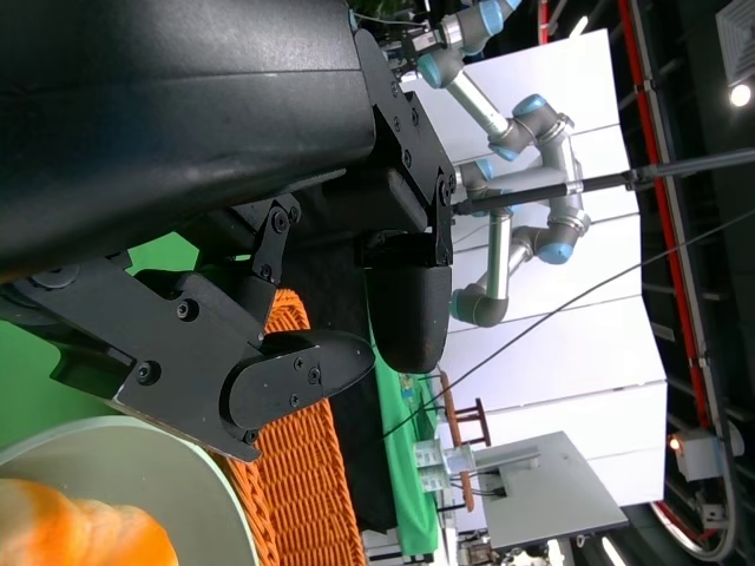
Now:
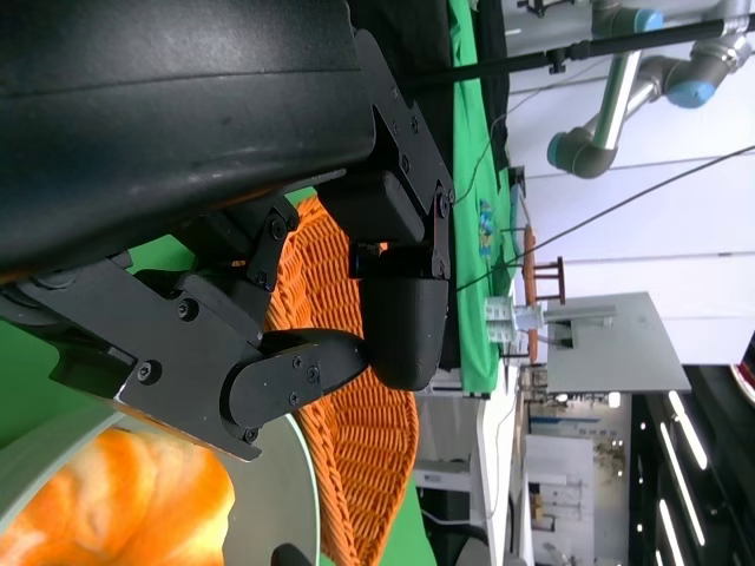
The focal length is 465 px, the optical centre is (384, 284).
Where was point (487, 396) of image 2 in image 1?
[430, 558]
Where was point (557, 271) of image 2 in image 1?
[477, 413]
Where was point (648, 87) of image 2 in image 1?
[521, 250]
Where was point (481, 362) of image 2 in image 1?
[419, 516]
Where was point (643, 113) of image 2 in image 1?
[521, 273]
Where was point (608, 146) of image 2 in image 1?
[500, 297]
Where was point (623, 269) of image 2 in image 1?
[535, 414]
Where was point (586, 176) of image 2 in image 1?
[486, 325]
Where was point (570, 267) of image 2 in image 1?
[486, 417]
